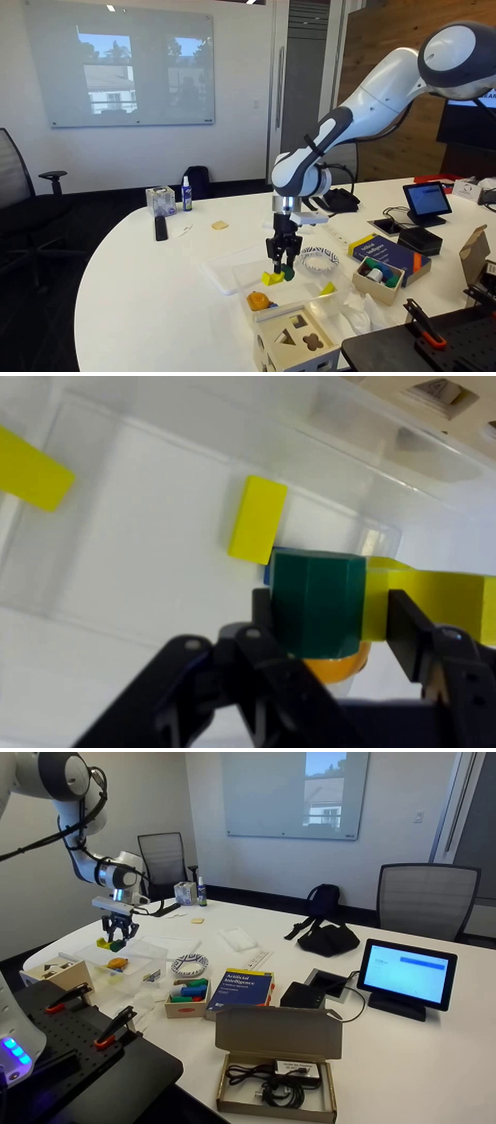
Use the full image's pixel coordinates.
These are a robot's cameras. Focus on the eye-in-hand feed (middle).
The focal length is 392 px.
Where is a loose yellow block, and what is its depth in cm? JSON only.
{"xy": [257, 520], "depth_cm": 28.2}
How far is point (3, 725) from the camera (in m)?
0.26
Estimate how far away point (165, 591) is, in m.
0.28
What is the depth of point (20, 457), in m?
0.24
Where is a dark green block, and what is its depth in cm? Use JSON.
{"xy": [319, 603], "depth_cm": 14.9}
